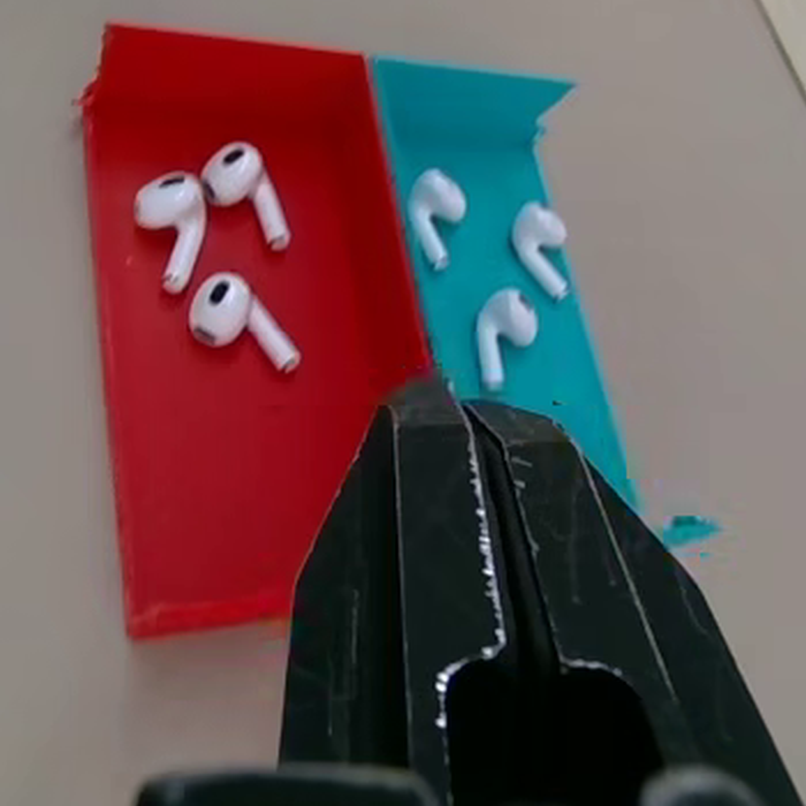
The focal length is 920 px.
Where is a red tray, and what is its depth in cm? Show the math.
Location: (233, 450)
Edges: (102, 333), (417, 305)
Size in the image = √((417 − 102)² + (333 − 305)²) = 316 px
True size ≈ 8.1 cm
Distance = focal length × true size ÷ size in the image = 920 × 8.1 ÷ 316 = 23.6 cm
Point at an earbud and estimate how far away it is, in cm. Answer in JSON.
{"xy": [224, 309], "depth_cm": 23.4}
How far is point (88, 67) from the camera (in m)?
0.267
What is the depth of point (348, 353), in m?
0.256
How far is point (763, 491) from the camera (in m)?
0.299
